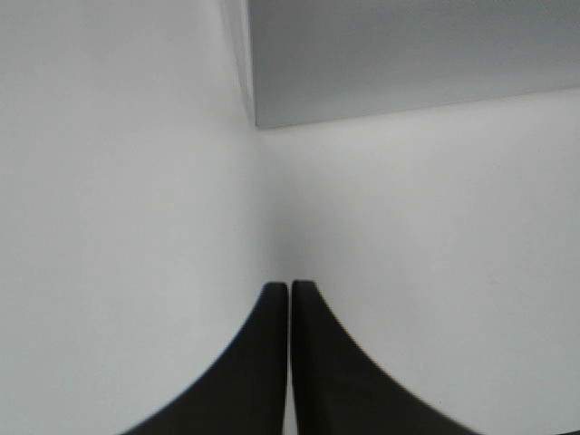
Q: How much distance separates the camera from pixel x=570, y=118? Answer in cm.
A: 45.3 centimeters.
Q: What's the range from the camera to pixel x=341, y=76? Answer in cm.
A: 33.3 centimeters.
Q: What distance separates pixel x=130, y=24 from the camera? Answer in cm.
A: 44.6 centimeters.
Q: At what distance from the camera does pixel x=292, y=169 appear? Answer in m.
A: 0.431 meters.
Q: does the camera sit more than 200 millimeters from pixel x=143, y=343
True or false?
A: True.
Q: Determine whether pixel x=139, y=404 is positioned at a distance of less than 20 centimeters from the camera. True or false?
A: False.
